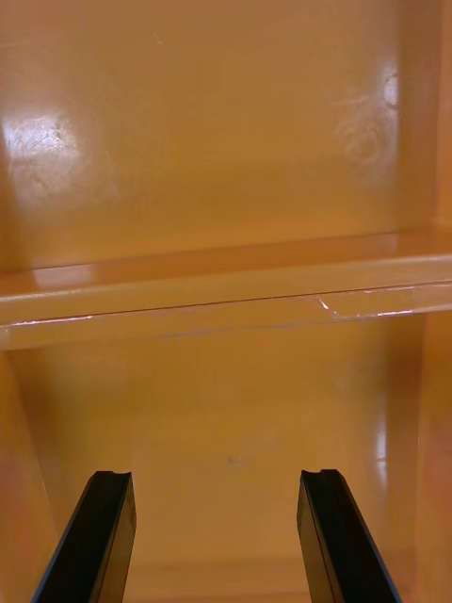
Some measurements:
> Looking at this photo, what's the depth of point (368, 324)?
26.3 centimeters
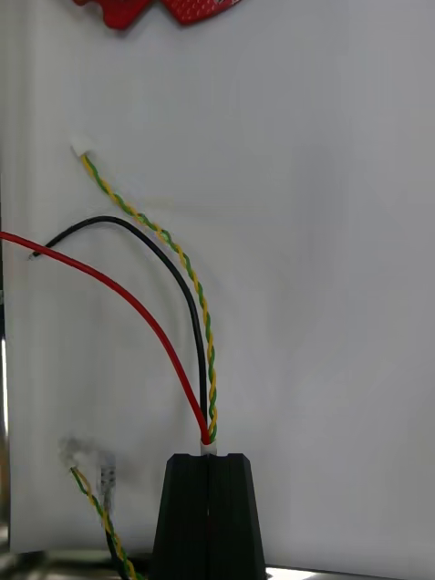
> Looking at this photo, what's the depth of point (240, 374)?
13.2 centimeters
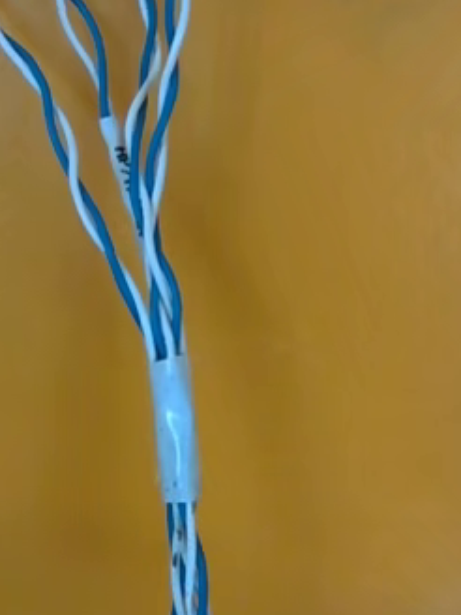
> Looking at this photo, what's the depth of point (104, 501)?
11.9 centimeters
